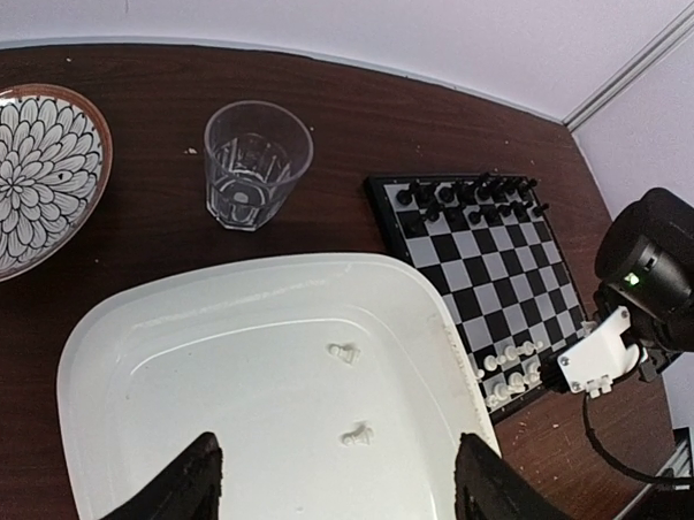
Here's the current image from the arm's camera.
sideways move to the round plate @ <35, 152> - Left by 11 in.
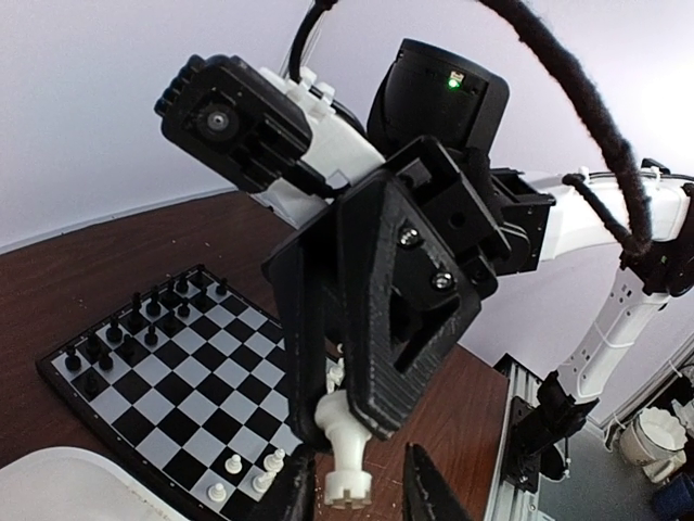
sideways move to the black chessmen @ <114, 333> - Left by 11 in.
